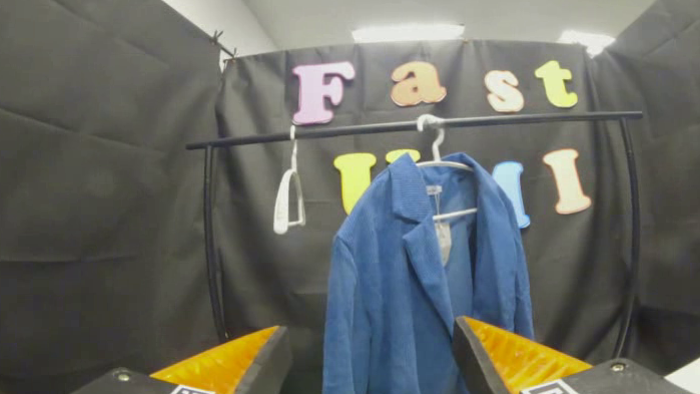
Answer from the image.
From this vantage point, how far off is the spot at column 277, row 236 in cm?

Approximately 120.2 cm.

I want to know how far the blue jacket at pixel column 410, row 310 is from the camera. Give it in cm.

45.1 cm, roughly.

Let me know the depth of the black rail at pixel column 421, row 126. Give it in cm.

That's 56.6 cm.

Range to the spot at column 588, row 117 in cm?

Close to 51.2 cm.

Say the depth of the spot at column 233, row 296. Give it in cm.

Depth: 116.7 cm.

